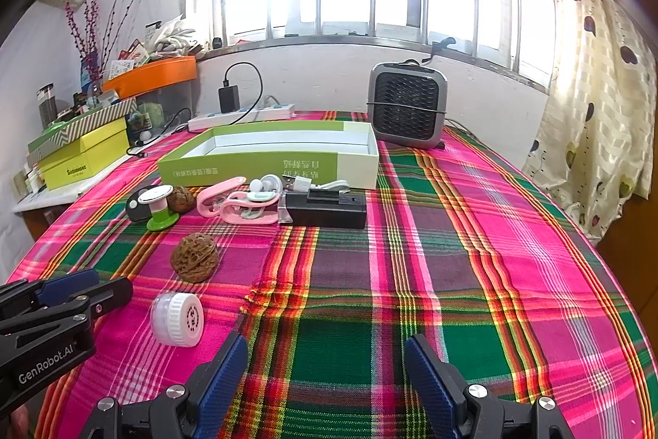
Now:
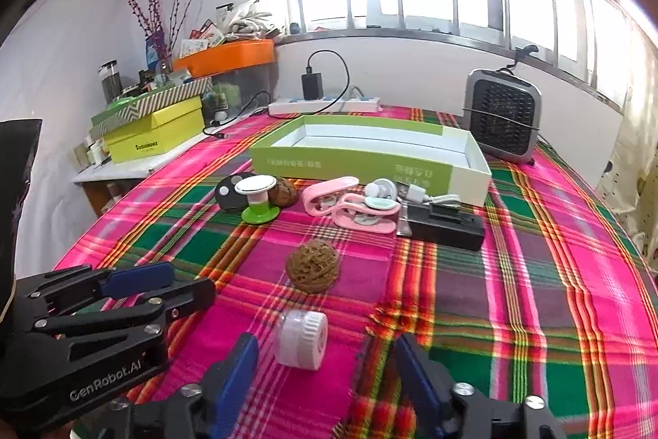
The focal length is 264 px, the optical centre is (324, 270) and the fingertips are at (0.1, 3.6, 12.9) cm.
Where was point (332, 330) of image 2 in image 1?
[210, 312]
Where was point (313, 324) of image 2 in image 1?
[178, 304]
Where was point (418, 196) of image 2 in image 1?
[305, 186]
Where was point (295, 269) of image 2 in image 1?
[176, 261]
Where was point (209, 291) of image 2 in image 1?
[126, 287]
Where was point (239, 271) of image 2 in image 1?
[140, 273]
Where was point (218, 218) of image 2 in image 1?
[129, 230]
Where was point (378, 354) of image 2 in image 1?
[249, 330]
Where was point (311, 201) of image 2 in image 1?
[203, 203]
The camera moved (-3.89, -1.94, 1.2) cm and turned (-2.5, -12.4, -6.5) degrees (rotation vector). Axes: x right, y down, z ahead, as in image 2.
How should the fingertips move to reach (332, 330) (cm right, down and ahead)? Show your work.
Match in image 1: (210, 312)
Lens distortion: too large to triangulate
Depth by eye ≈ 13.6 cm
Right of the camera = (x − centre x) × depth / focal length = (332 − 324) × 13.6 / 264 = 0.4 cm
Down from the camera = (y − centre y) × depth / focal length = (330 − 270) × 13.6 / 264 = 3.1 cm
From the fingertips = (right, down, depth) − fingertips = (0.4, 3.1, 13.6) − (0.1, 3.6, 12.9) = (0.3, -0.5, 0.7) cm
Between the fingers? maybe
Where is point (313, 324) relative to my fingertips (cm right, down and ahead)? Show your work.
Match in image 1: (178, 304)
Lens distortion: too large to triangulate
Depth by eye ≈ 10.9 cm
Right of the camera = (x − centre x) × depth / focal length = (313 − 324) × 10.9 / 264 = -0.5 cm
Down from the camera = (y − centre y) × depth / focal length = (324 − 270) × 10.9 / 264 = 2.2 cm
From the fingertips = (right, down, depth) − fingertips = (-0.5, 2.2, 10.9) − (0.1, 3.6, 12.9) = (-0.6, -1.4, -2.0) cm
Between the fingers? no
